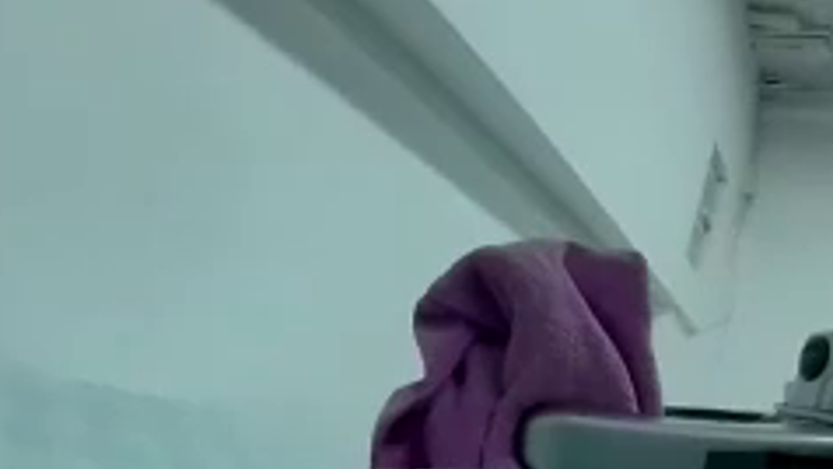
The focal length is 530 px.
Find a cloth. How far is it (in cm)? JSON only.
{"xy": [516, 351], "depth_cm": 17.1}
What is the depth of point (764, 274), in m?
2.617
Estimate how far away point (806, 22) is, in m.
2.204
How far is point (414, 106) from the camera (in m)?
0.993
